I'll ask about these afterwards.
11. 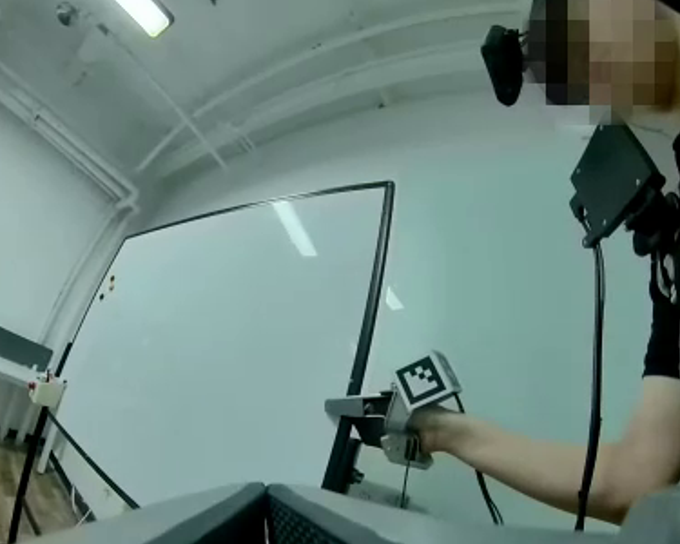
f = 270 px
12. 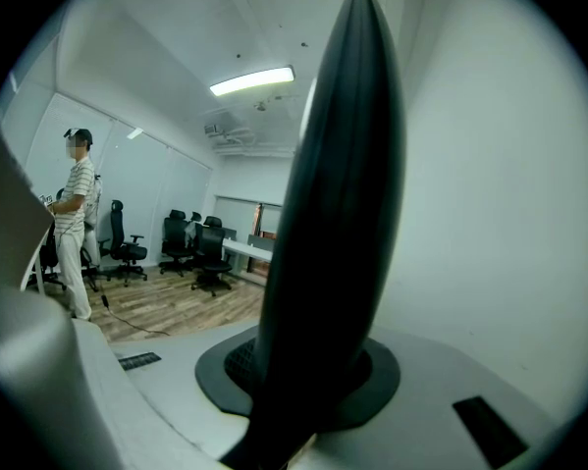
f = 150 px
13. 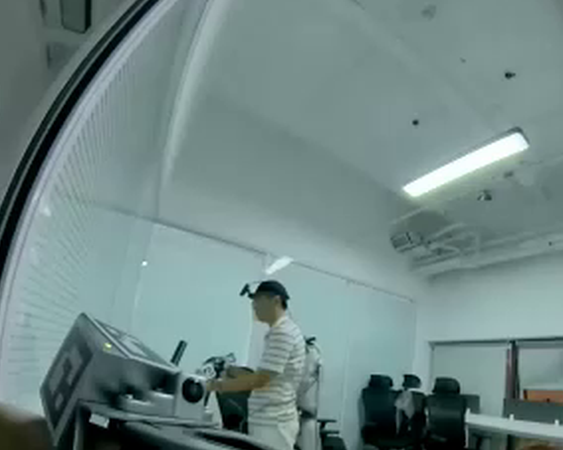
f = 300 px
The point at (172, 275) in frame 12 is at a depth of 2.16 m.
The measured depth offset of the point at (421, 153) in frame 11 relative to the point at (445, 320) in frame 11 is 0.66 m.
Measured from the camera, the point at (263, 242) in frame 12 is 2.88 m away.
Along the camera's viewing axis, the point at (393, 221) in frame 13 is 3.30 m out.
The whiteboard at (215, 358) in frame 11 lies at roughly 0.52 m from the camera.
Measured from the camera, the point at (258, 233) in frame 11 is 0.71 m away.
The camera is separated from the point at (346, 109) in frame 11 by 2.26 m.
